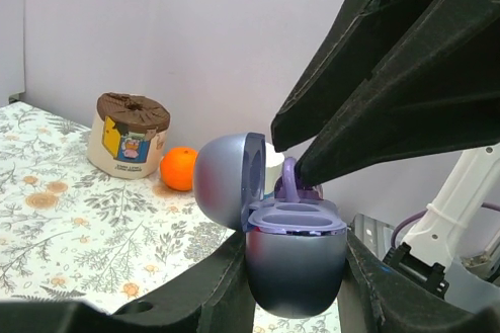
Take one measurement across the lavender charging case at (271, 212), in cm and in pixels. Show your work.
Actual size ≈ 6.1 cm
Endpoints: (225, 136), (327, 306)
Apparent size = √((327 − 225)² + (306 − 136)²) = 198 px
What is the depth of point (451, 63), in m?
0.121
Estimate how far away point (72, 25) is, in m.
0.750
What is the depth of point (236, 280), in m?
0.095
